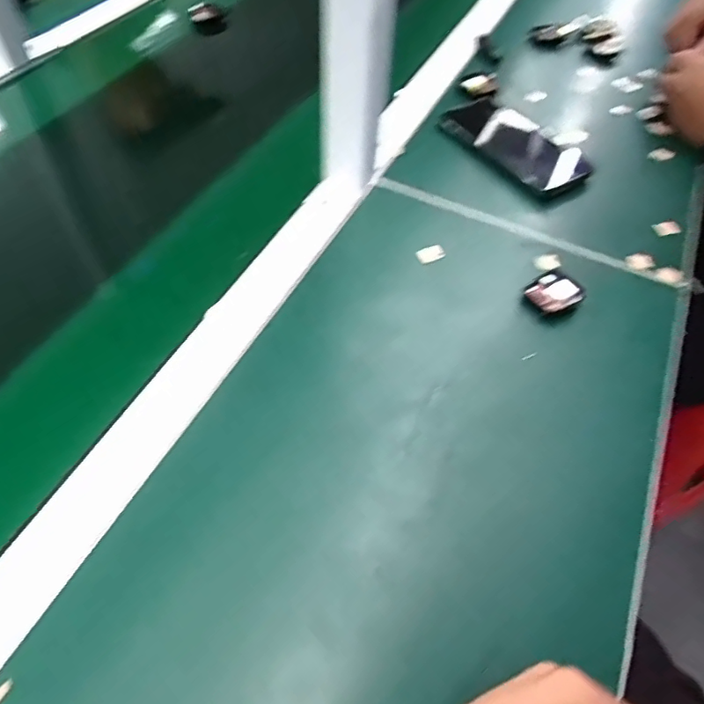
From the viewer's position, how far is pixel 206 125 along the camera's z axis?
124.4 centimetres

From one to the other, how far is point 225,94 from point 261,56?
0.129 meters

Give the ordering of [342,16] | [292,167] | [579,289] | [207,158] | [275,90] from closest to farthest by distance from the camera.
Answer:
[342,16], [579,289], [292,167], [275,90], [207,158]

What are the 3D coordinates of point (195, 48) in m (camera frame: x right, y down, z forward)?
(-0.320, -0.621, 1.117)

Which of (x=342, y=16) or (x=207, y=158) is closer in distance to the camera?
(x=342, y=16)

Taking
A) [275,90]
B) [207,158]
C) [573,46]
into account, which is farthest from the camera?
[207,158]

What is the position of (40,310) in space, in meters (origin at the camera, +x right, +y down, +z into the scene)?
(-0.580, -0.078, 1.015)

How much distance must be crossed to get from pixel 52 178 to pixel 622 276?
2.396 feet

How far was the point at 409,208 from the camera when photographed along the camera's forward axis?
1.694ft

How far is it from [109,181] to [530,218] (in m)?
1.114

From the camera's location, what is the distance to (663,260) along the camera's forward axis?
0.608 metres

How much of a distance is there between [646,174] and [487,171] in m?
0.197

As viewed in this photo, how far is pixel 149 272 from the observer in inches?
26.97

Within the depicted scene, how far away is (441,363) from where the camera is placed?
0.448 meters

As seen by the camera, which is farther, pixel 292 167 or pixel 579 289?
pixel 292 167

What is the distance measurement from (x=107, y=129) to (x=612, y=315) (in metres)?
1.218

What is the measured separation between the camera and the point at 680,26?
0.671 m

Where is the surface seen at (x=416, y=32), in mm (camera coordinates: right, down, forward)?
(139, -688, 1174)

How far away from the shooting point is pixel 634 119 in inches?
25.71

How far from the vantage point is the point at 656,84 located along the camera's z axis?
70.7 cm

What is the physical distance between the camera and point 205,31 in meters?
0.752

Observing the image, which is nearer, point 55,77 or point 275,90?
point 55,77

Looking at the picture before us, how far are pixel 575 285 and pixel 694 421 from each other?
0.509 meters
